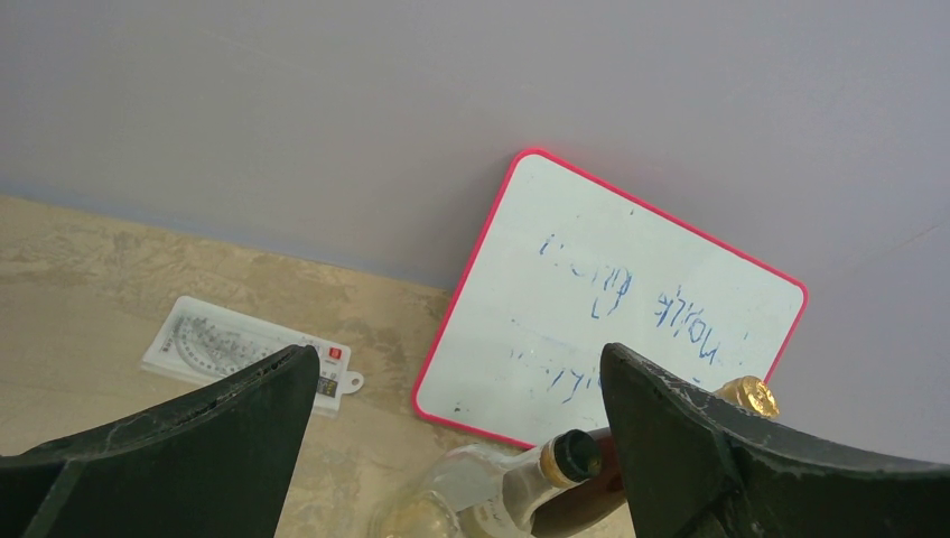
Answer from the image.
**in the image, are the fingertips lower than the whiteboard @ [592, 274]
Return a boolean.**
True.

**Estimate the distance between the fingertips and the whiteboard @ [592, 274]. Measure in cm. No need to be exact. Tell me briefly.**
Looks like 39 cm.

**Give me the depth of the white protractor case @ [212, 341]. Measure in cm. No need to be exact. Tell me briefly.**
It's about 45 cm away.

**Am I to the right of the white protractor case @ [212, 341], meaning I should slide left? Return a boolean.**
True

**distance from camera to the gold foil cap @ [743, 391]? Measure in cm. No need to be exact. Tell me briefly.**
Maybe 28 cm.

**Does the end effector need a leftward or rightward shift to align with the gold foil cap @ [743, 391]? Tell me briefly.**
From what I can see, right.

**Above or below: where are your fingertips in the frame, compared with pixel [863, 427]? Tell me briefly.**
The fingertips appear above pixel [863, 427] in the frame.

